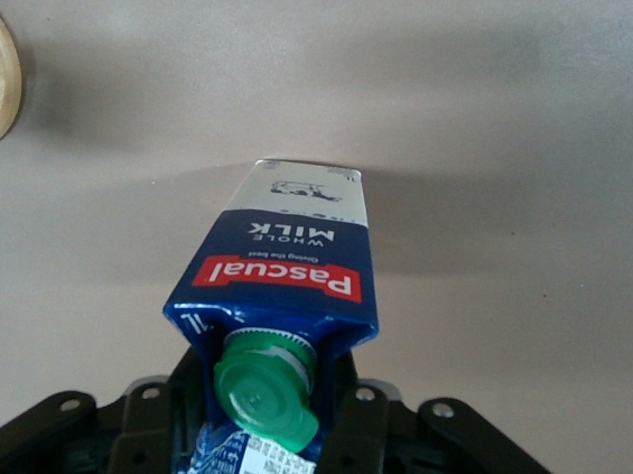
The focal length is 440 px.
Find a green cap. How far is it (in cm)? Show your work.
Position in the image: (266, 366)
Opposite edges: (263, 330), (267, 437)
Apparent span = √((267 - 263)² + (437 - 330)²) = 107 px
Physical span ≈ 3.2 cm
Distance = focal length × physical span / apparent span = 440 × 3.2 / 107 = 13.2 cm
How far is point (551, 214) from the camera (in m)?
0.303
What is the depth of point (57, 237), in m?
0.347
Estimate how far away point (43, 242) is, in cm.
35.0
